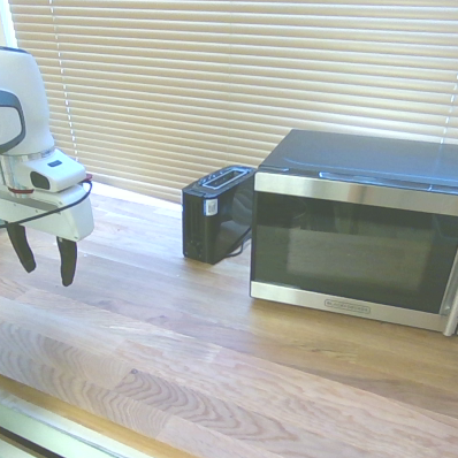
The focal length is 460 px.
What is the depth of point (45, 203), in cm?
65.9
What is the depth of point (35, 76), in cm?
58.8
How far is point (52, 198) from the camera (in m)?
0.63
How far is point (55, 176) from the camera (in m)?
0.61
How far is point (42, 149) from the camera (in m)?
0.62
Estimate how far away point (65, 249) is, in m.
0.69
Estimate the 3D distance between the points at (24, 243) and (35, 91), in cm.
25.8
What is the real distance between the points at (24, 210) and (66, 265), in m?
0.10
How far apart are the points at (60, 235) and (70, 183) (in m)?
0.09
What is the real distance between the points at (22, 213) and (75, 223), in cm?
10.8
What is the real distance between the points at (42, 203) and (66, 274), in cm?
12.1
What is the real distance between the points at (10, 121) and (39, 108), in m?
0.06
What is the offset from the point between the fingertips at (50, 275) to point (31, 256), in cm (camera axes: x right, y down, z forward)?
-3.3, -3.3, 0.6
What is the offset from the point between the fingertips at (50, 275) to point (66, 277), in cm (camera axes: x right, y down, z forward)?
4.0, 0.3, -3.6
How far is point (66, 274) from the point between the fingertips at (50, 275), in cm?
5.7
